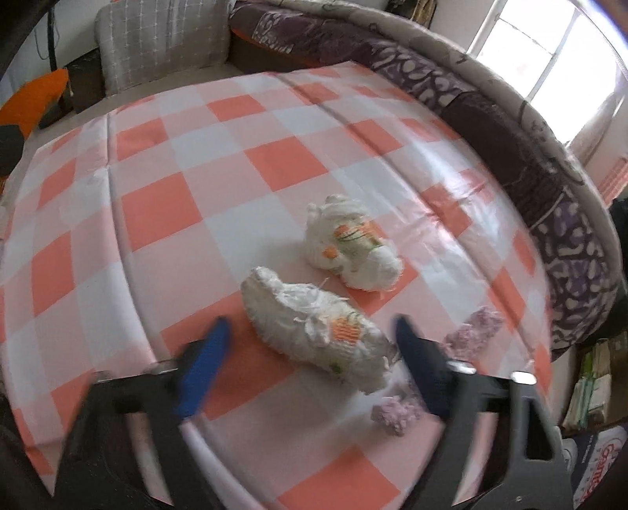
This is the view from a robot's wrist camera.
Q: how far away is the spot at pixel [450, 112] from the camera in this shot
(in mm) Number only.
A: 335
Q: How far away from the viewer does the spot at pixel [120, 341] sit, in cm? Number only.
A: 9.9
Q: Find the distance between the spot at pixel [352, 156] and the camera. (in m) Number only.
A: 0.217
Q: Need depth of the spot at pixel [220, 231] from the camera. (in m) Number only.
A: 0.150
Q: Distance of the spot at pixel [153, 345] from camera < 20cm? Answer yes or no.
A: Yes
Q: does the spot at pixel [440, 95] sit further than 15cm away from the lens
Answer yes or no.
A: Yes
